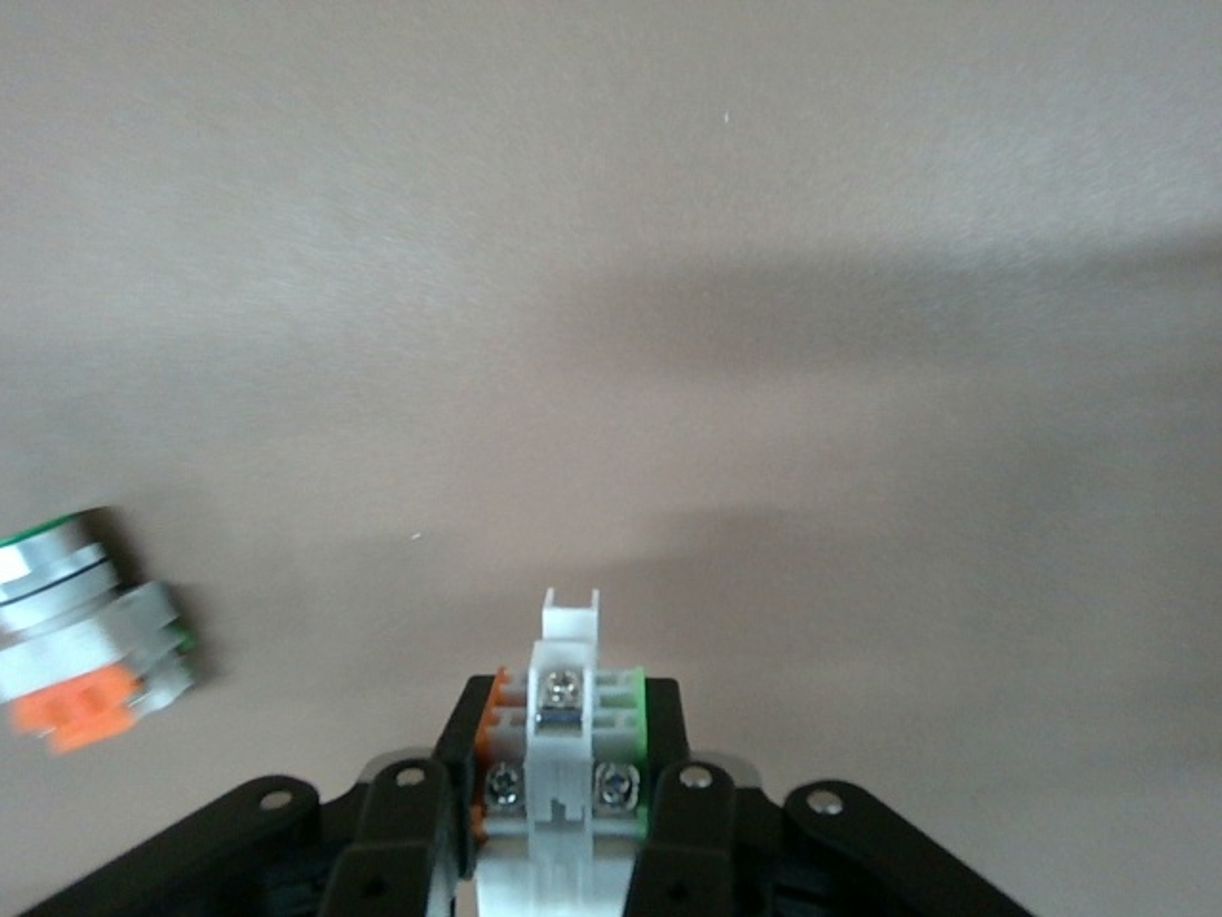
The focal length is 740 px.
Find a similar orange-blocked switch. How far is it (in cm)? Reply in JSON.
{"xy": [84, 642], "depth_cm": 20.3}
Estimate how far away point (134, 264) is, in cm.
20.5
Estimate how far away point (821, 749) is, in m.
0.243
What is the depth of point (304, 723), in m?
0.240
